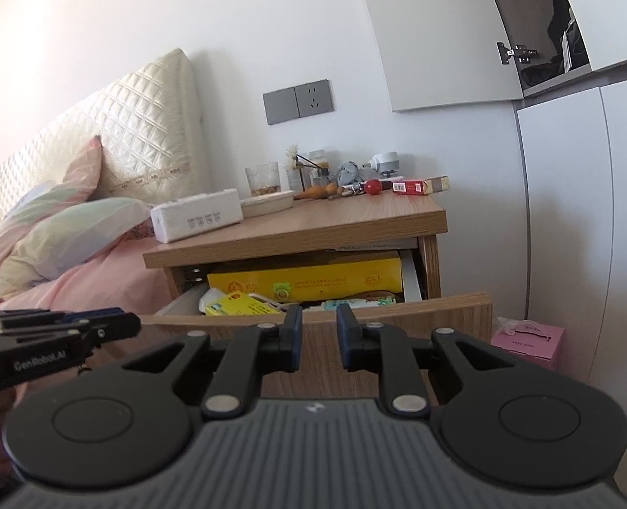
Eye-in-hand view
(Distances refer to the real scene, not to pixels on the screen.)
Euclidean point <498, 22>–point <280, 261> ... 794 millimeters
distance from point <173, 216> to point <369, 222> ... 293 millimeters
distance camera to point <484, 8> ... 544 millimeters
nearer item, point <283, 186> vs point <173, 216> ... point <173, 216>
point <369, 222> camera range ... 335 millimeters
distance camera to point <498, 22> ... 547 millimeters
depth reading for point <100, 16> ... 745 millimeters
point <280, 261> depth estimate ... 454 millimeters
